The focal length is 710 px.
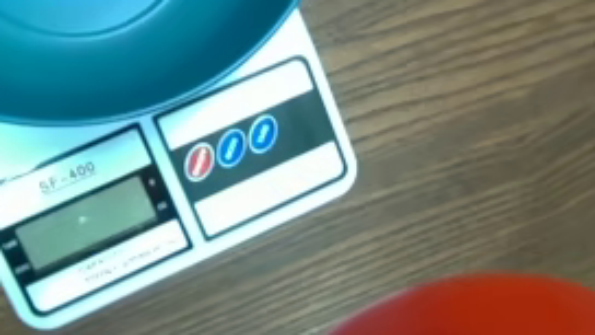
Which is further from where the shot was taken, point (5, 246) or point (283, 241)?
point (283, 241)

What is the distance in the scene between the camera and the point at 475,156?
1.107 ft

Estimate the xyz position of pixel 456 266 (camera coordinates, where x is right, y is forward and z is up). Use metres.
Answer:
(0.074, 0.333, -0.046)

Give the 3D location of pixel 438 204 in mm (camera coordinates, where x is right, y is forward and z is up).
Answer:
(65, 332, -17)

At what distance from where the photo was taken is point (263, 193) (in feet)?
0.97

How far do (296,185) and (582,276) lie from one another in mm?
155

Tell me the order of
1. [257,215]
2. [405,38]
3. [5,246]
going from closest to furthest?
1. [5,246]
2. [257,215]
3. [405,38]

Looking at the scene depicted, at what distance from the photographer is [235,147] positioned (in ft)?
0.95

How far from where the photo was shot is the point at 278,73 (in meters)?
0.29

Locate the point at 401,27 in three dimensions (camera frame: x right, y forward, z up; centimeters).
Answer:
(4.7, 33.0, 6.4)

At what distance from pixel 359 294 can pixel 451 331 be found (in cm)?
25.4

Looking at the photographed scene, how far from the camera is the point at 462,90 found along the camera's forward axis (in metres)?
0.34

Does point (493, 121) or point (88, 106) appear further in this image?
point (493, 121)

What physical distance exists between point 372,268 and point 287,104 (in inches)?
3.39

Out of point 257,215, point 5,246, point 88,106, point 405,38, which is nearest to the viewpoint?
point 88,106

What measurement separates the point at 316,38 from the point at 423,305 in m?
0.25

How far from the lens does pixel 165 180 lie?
28.3 cm

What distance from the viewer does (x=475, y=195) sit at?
33.7cm

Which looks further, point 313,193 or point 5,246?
point 313,193

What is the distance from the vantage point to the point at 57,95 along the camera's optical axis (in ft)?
0.74

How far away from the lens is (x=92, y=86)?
0.23 metres

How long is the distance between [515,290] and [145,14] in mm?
213

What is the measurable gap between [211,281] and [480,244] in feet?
0.42
